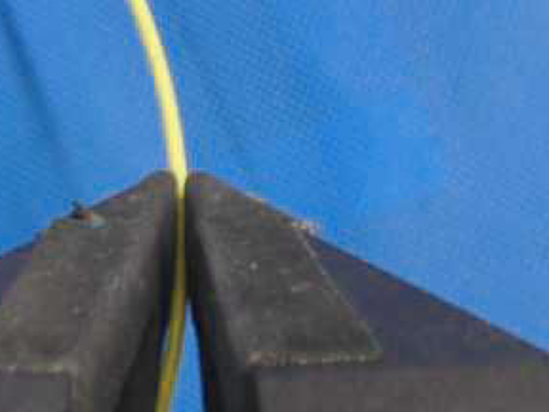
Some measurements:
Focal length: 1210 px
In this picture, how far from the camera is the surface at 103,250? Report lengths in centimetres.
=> ~11.0 cm
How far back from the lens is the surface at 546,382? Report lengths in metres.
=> ~0.077 m
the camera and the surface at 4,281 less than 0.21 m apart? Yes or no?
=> yes
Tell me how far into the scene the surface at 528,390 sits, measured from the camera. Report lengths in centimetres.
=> ~7.7 cm
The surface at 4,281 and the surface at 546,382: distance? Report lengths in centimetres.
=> ~4.5 cm
